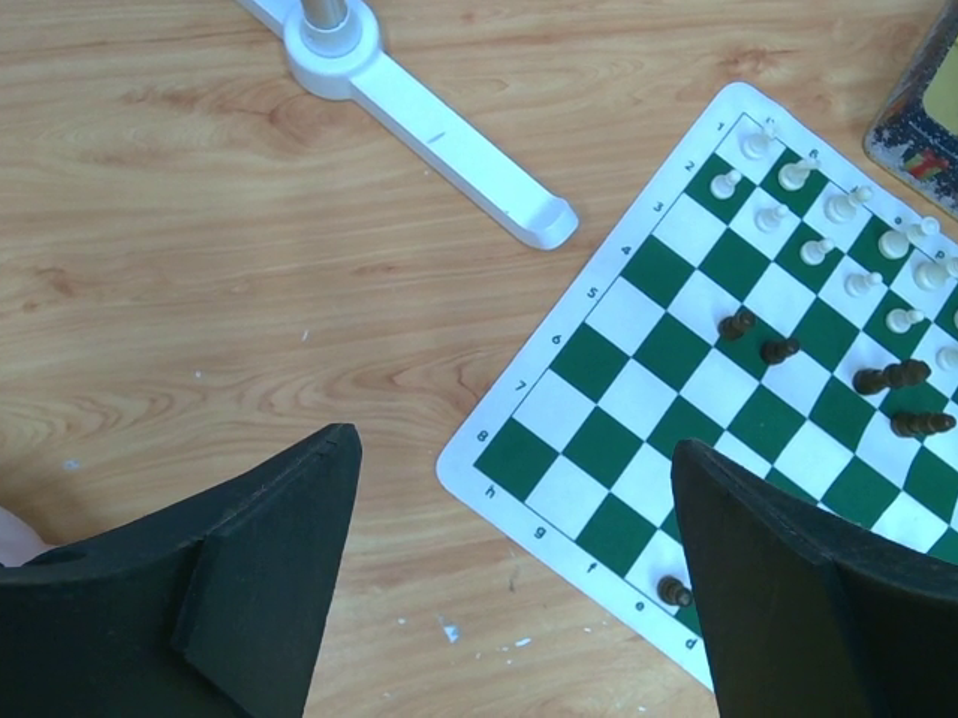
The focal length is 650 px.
- The gripper must shift which way to line up with the board seen at (624, 380), left or right? Return JSON.
- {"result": "right"}
